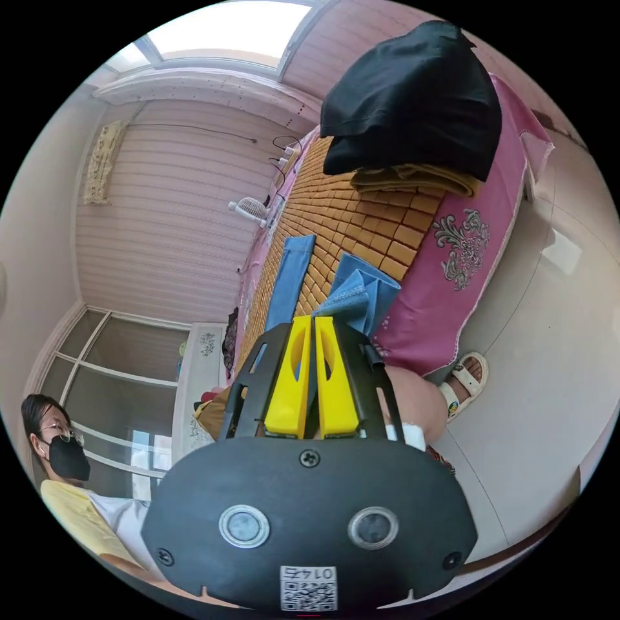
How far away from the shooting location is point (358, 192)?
0.25 meters

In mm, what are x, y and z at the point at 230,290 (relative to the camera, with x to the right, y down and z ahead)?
(-928, -291, 1914)

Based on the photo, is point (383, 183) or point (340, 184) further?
point (340, 184)

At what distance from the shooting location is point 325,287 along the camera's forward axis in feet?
1.04

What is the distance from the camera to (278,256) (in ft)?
2.11

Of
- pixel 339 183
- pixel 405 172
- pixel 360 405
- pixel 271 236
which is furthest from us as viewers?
pixel 271 236

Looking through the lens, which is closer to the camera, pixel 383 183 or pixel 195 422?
pixel 383 183

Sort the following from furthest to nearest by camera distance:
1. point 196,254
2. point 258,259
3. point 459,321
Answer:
point 196,254 → point 258,259 → point 459,321

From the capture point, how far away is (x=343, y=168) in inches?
7.56

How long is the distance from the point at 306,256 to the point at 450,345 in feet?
1.15

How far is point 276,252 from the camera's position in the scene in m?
0.69

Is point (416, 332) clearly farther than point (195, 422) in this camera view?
No

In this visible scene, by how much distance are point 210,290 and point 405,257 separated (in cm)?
207.0

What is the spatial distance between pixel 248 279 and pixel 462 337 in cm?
128.9

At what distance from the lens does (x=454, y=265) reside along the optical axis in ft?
0.58

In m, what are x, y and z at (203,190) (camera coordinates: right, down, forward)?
(-0.974, -1.124, 1.220)

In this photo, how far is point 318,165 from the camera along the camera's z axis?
46.2 centimetres

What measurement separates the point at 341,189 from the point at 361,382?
0.37 metres

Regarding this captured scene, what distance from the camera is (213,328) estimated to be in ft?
6.48

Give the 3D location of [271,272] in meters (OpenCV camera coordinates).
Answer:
(-0.162, -0.173, 0.693)

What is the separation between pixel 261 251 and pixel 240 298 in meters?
0.65

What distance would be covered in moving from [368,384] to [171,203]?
1983 millimetres

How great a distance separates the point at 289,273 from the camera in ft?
1.60
